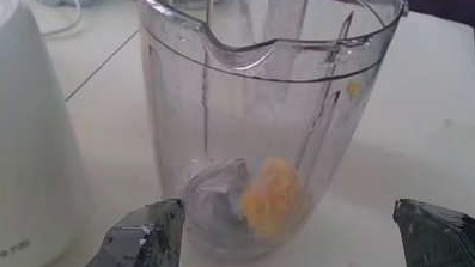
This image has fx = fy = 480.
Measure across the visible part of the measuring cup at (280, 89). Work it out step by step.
Real size ≈ 11.0 cm
Edge pixels: (147, 102), (375, 81)
Apparent size = √((375 − 147)² + (102 − 81)²) = 229 px
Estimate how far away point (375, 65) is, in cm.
21.6
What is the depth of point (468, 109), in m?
0.49
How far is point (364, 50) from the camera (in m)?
0.20
